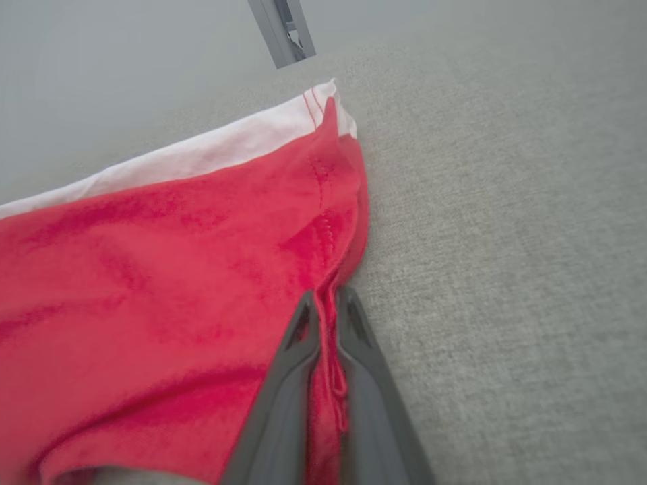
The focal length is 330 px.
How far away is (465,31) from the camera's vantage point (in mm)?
229

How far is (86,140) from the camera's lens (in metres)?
0.641

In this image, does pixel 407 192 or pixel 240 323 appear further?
pixel 407 192

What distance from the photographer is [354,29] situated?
54.9 cm

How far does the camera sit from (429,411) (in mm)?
78

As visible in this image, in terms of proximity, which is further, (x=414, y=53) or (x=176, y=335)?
(x=414, y=53)

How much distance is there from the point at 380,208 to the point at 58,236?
15.0 centimetres

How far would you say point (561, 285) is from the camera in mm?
88

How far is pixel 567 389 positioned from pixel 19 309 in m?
0.193

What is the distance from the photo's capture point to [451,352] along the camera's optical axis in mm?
85

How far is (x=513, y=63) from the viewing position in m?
0.176

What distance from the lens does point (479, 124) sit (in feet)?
0.481

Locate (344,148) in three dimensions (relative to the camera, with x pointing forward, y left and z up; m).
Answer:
(0.142, -0.009, 0.039)

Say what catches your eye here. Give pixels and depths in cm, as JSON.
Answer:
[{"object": "garment", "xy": [129, 283], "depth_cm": 12.8}]

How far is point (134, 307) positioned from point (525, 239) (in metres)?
0.135

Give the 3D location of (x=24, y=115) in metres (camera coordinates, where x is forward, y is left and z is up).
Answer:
(0.600, 0.539, 0.230)

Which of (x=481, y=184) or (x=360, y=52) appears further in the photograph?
(x=360, y=52)

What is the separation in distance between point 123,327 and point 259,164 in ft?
0.275
